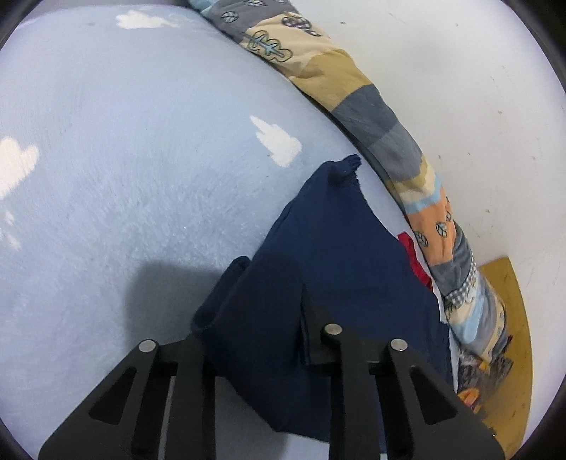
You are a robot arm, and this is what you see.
**Question:** What distance is there between the navy garment at 339,254 and the long patchwork bolster at 382,116, in centimetres?
**Answer:** 34.6

**Question:** What's the depth to the navy garment at 339,254, in centimetres?
**Answer:** 18.2

**Question:** Which is nearer to us in this shot, the pale blue sheet at 141,176 or the long patchwork bolster at 382,116?
**Answer:** pale blue sheet

